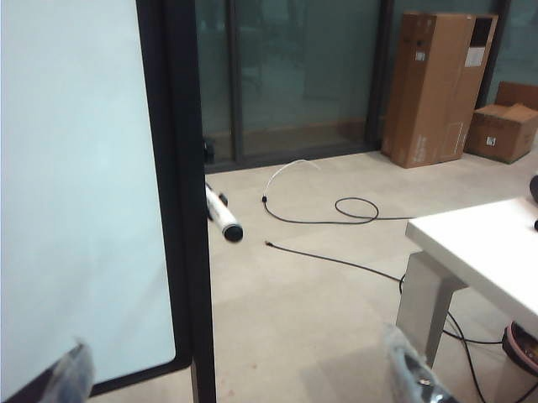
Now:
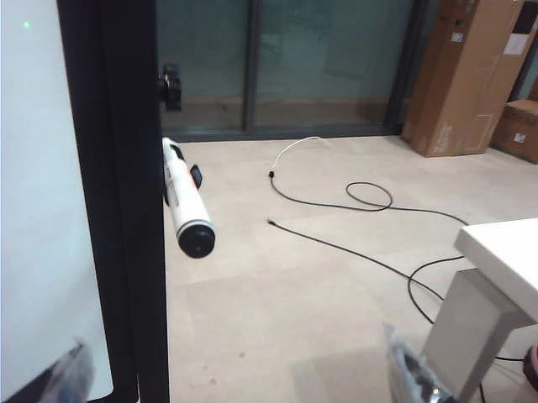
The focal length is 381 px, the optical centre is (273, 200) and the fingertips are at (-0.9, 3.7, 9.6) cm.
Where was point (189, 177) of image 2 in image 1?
[220, 201]
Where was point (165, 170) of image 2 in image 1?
[206, 198]
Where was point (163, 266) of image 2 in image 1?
[208, 262]
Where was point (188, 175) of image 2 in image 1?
[219, 199]
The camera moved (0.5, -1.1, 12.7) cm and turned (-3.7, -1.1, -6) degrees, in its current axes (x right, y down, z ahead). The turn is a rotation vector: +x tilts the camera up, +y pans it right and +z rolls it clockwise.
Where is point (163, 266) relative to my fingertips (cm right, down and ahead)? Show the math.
Match in image 1: (208, 262)
Lens distortion: small
Corrected for the turn = (208, 262) rotated by (3.7, 1.1, 6) degrees = (211, 230)
Shift in x = 211 - 163 = 48 px
Pixels from centre = 211 - 273 = -62 px
Depth = (focal length * move right - pixels from centre * move ahead) / shift = (381 * 0.5 - (-62) * 12.7) / 48 = (190.5 - (-787.4)) / 48 = 977.9 / 48 = 20.4 cm
Right of the camera = (x - centre x) * depth / focal length = (163 - 273) * 20.4 / 381 = -5.9 cm
Down from the camera = (y - centre y) * depth / focal length = (266 - 200) * 20.4 / 381 = 3.5 cm
Offset = (right, down, depth) - fingertips = (-5.9, 3.5, 20.4) - (-0.9, 3.7, 9.6) = (-5.0, -0.2, 10.8) cm
Between the fingers? no
